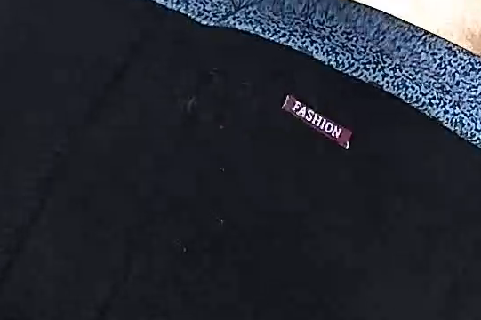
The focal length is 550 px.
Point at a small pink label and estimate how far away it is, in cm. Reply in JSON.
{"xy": [294, 107], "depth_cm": 14.7}
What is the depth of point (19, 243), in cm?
11.9
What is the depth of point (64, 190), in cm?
12.5
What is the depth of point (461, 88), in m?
0.166
